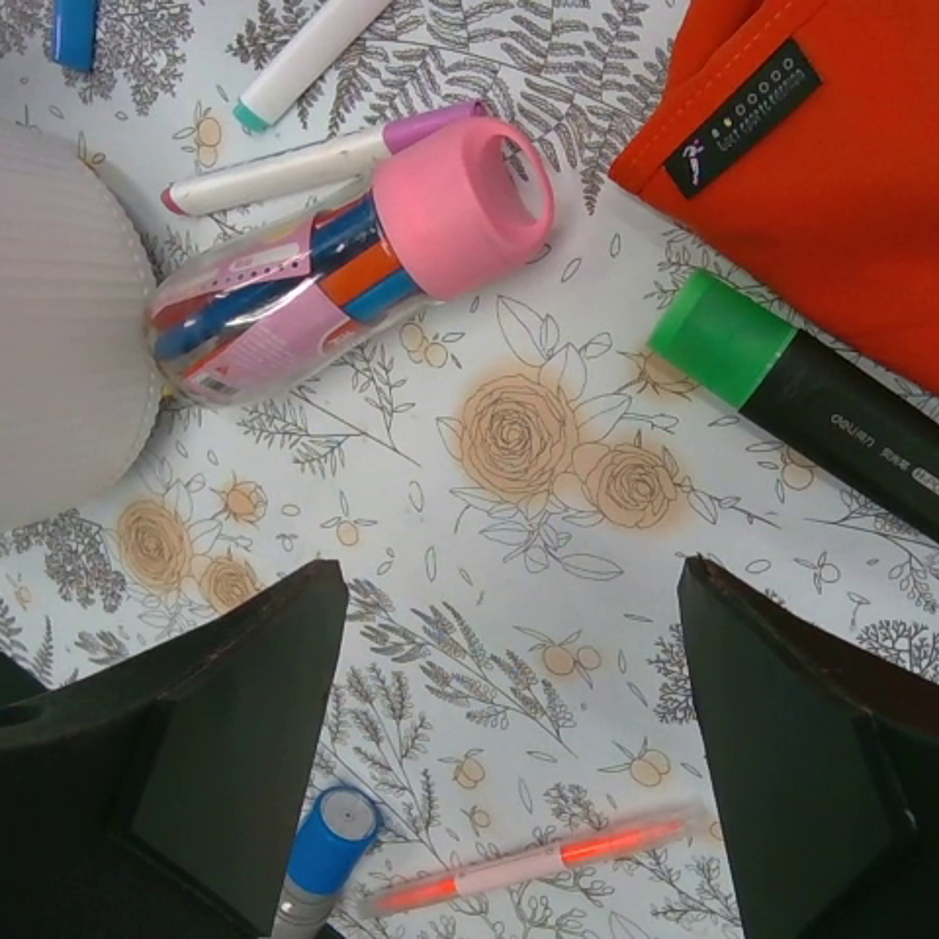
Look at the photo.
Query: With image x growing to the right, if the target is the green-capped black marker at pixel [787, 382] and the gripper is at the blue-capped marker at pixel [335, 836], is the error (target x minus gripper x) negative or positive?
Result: Positive.
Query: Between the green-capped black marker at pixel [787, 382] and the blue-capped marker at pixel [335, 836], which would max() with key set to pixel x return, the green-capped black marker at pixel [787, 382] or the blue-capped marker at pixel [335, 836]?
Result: The green-capped black marker.
